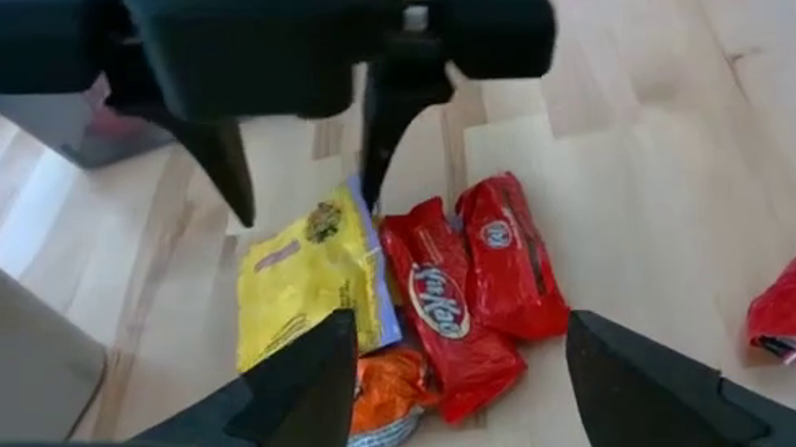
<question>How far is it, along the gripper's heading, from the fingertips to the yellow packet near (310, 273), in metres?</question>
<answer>approx. 0.101 m</answer>
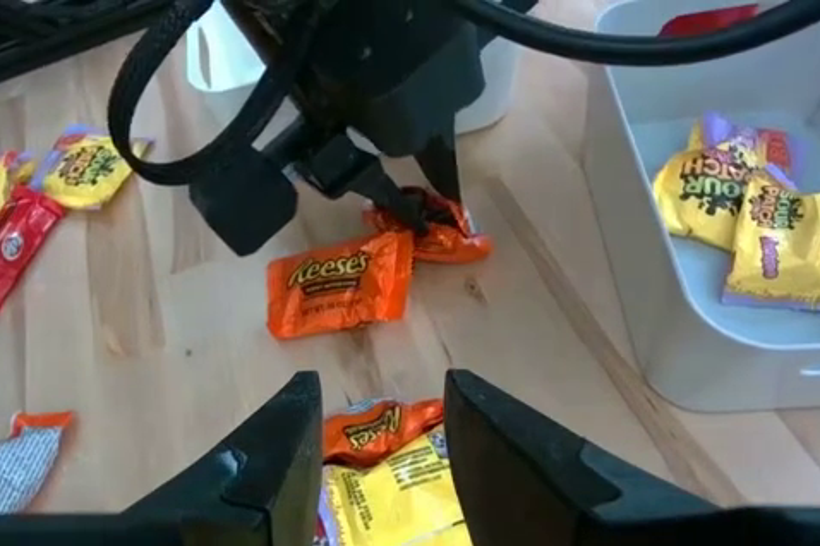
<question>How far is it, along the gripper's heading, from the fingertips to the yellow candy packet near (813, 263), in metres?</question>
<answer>approx. 0.147 m</answer>
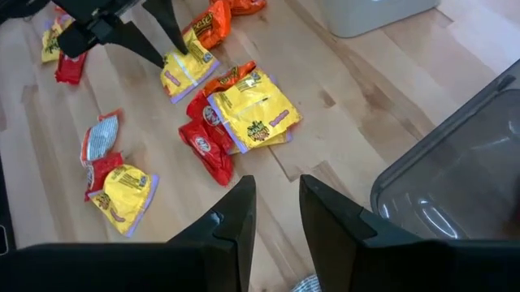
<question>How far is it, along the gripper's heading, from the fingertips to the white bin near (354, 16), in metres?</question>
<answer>approx. 0.235 m</answer>
